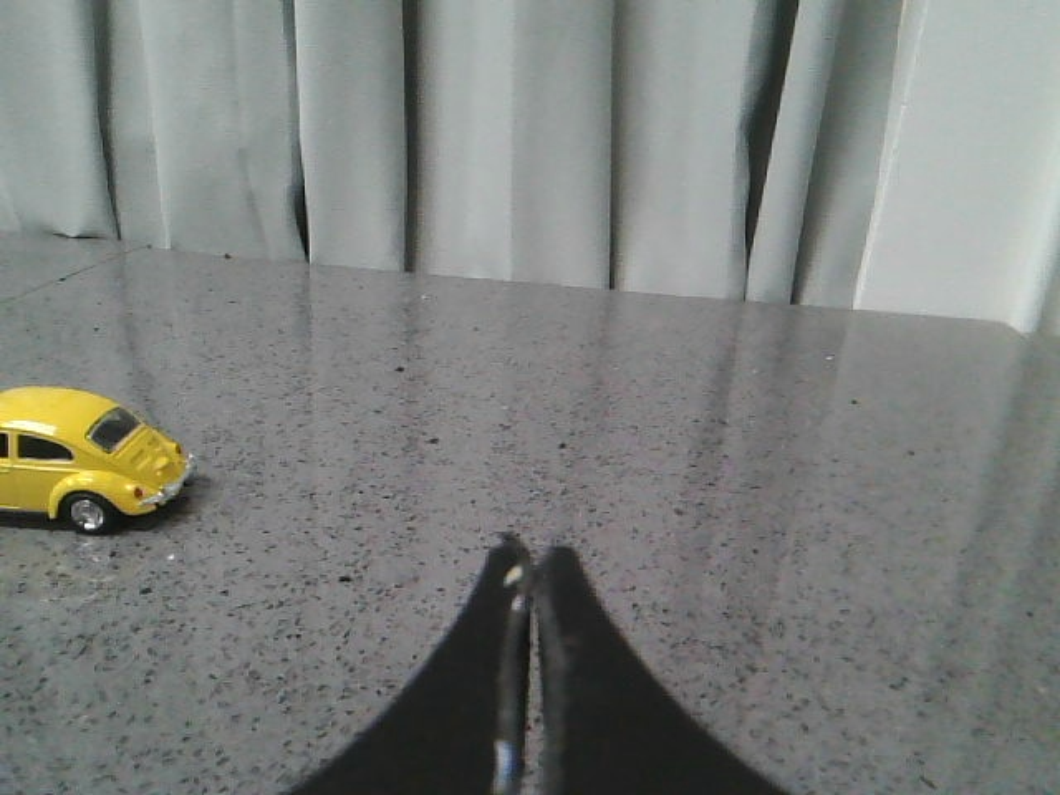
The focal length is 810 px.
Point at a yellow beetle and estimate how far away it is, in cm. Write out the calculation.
Location: (83, 462)
Opposite edges: (71, 523), (106, 398)
Size in the image = √((106 − 71)² + (523 − 398)²) = 130 px
Physical size ≈ 4.7 cm
Depth = focal length × physical size ÷ size in the image = 810 × 4.7 ÷ 130 = 29.3 cm
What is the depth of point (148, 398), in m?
0.40
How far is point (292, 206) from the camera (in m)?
0.63
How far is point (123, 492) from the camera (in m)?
0.29
